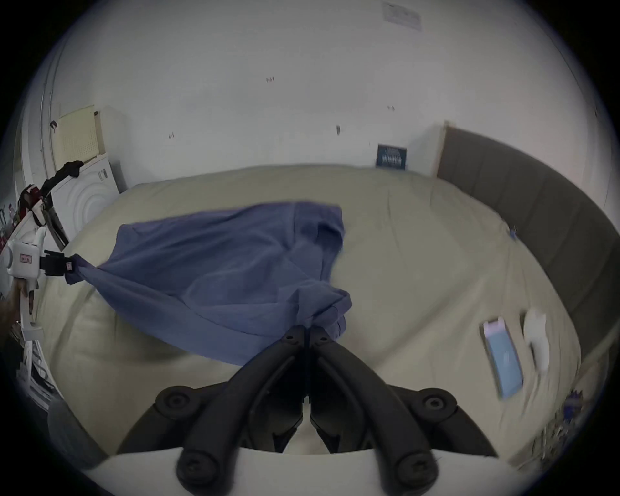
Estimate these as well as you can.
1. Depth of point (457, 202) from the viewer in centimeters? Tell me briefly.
Maybe 51.3cm.
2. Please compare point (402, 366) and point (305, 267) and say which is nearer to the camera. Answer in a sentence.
It looks like point (402, 366) is nearer.
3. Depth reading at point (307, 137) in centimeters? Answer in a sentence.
It's roughly 82.7cm from the lens.
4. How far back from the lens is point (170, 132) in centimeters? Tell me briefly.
Depth: 74.1cm.
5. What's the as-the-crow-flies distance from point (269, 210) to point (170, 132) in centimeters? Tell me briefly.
About 106.1cm apart.
